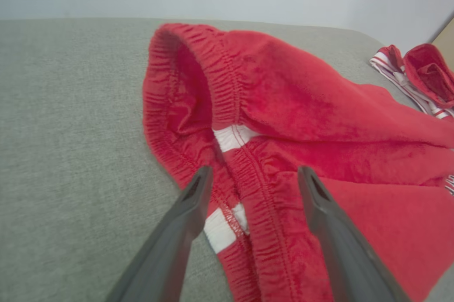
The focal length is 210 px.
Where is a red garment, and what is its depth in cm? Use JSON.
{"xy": [254, 112], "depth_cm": 12.2}
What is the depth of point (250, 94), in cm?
11.9
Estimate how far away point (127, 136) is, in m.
0.136
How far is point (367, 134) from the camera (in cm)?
13.6
